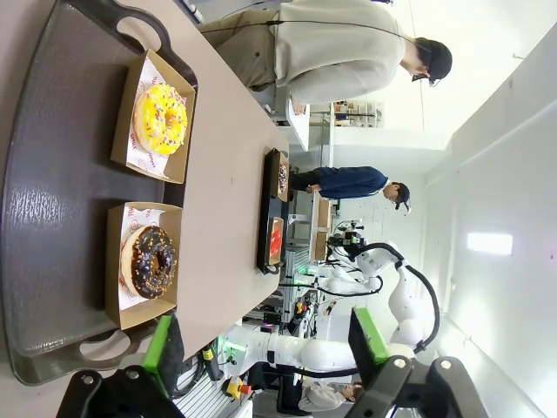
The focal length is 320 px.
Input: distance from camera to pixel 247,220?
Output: 85.8 cm.
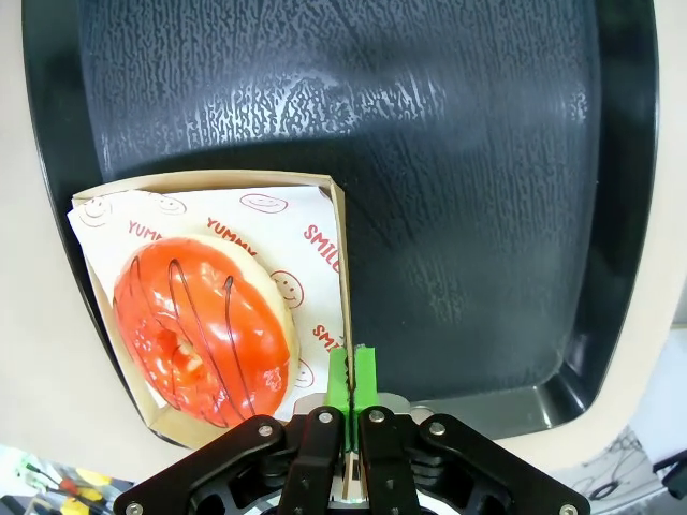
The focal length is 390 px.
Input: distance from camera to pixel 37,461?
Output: 52.8 cm.
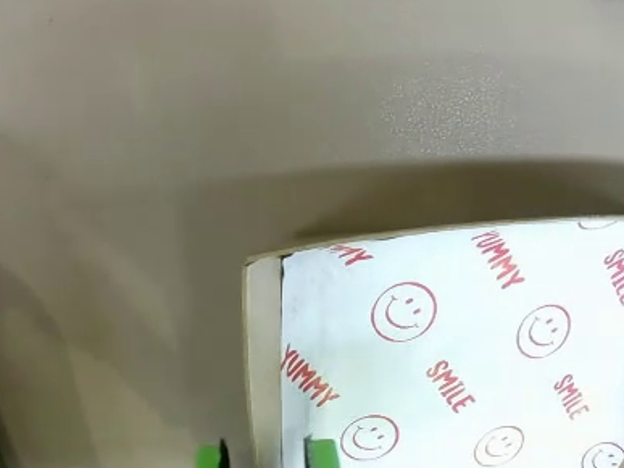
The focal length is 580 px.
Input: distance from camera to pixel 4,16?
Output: 12.0 cm.
